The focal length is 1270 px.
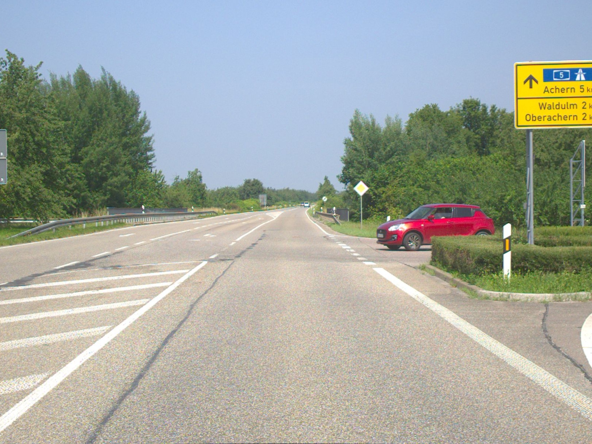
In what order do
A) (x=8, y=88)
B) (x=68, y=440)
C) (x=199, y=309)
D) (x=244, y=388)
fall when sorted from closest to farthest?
(x=68, y=440), (x=244, y=388), (x=199, y=309), (x=8, y=88)

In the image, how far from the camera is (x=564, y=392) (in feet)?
33.8

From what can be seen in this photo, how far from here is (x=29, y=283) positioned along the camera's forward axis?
2357 centimetres

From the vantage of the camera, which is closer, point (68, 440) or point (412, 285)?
point (68, 440)

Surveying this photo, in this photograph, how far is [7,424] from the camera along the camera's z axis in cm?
865

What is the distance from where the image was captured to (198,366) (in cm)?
1174

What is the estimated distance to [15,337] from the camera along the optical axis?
14.1 metres

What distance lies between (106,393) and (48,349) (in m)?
3.11

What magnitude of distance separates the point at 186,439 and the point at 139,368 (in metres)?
3.33

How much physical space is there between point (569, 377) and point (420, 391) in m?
1.58

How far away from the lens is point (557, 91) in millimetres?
25124

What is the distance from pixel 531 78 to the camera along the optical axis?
991 inches

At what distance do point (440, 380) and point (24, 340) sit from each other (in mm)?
5187

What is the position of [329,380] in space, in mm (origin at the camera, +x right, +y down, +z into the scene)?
(290, 1352, 10880)

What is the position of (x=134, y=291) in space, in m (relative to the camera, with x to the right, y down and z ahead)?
(-2.77, 1.17, 21.64)

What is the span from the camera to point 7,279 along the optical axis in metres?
24.7

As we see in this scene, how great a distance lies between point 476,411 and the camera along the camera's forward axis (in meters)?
9.37

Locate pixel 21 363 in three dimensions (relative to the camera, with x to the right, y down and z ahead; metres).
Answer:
(-2.58, 1.32, 11.86)

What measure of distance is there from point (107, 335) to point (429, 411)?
19.7 feet

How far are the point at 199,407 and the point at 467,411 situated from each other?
1.98 m

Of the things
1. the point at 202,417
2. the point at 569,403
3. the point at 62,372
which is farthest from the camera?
the point at 62,372

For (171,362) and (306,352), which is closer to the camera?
(171,362)

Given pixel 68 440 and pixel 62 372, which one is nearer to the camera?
pixel 68 440
